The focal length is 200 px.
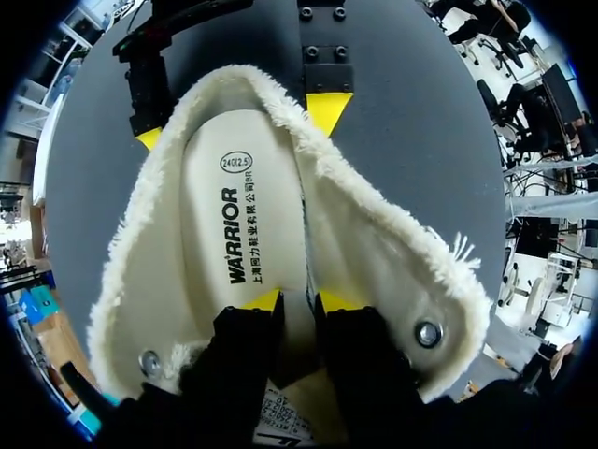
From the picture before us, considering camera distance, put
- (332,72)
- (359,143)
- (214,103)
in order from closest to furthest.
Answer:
(332,72) < (214,103) < (359,143)

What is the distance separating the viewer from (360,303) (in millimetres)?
80

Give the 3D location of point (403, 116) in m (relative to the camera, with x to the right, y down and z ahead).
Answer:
(0.076, -0.077, 0.119)

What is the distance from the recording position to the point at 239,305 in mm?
100

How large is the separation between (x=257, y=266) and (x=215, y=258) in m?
0.02

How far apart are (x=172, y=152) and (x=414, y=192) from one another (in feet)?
0.48

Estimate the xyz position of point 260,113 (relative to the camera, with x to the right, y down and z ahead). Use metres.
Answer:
(-0.021, -0.056, 0.092)

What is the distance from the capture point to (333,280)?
94 millimetres

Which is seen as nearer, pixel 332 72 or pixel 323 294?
pixel 332 72

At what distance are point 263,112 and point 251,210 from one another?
53 mm

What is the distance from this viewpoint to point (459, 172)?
0.12 meters

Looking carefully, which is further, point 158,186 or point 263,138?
point 263,138

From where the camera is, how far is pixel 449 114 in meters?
0.12

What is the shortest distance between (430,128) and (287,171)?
122 mm

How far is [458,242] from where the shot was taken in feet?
0.41

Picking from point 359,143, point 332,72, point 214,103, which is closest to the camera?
point 332,72

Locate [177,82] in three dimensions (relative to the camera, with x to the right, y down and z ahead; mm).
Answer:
(-103, -115, 111)

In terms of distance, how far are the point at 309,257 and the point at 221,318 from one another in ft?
0.17

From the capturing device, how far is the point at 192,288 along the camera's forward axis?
0.314ft

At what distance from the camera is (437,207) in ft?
0.40

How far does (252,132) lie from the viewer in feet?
0.30

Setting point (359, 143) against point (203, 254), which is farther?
point (359, 143)
